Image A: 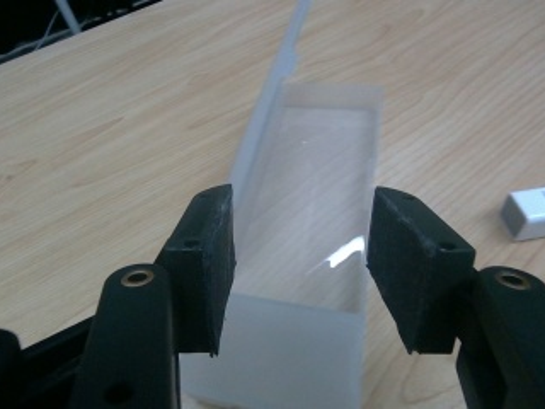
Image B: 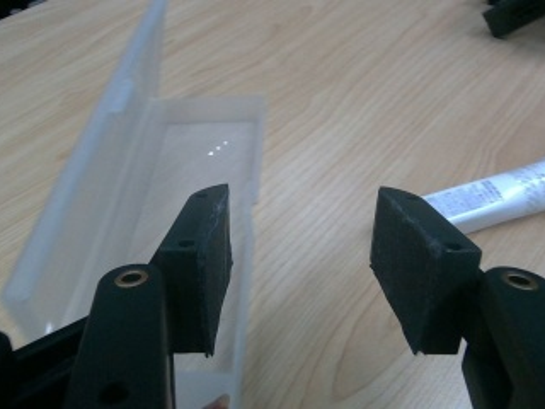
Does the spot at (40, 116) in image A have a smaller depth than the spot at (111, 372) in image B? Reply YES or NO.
NO.
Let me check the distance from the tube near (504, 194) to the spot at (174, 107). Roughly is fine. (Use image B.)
Around 21 centimeters.
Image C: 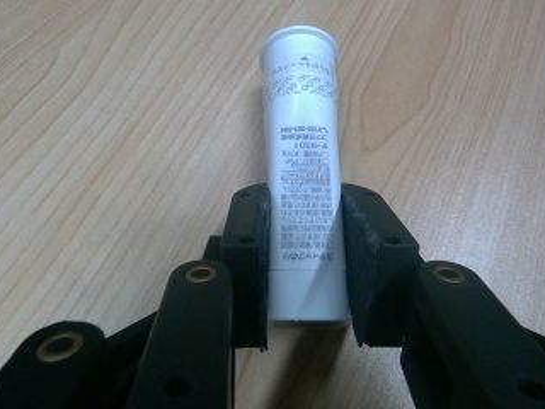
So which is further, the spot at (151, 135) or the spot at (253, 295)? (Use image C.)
The spot at (151, 135).
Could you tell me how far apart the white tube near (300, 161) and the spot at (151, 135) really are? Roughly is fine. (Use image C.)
Around 6 centimeters.
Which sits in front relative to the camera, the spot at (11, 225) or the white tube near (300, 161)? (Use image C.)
The white tube near (300, 161).
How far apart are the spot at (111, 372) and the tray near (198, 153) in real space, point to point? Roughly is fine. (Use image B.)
Around 20 centimeters.
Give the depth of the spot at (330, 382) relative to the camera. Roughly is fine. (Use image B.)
Around 15 centimeters.
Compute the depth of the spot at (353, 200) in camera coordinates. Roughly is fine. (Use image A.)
Around 22 centimeters.
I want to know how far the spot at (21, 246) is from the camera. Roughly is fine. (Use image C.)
Around 12 centimeters.
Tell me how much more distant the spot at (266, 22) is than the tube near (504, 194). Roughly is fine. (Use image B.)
Around 15 centimeters.
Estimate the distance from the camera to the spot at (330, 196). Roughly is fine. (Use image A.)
Around 23 centimeters.
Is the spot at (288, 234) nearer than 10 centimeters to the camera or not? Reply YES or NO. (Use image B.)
NO.
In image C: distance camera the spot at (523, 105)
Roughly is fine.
Around 13 centimeters.
